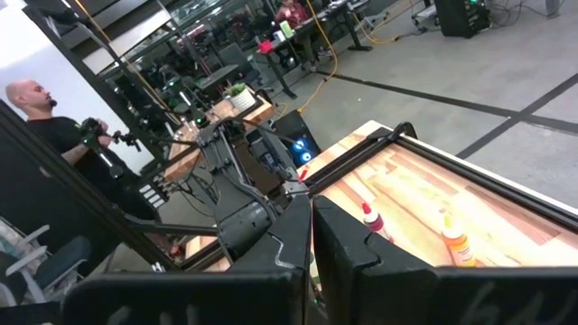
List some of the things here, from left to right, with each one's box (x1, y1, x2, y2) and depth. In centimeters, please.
- gray office chair: [0, 237, 91, 306], 210.5 cm
- potted green plant: [225, 83, 256, 112], 193.0 cm
- orange glue bottle: [442, 214, 476, 267], 44.3 cm

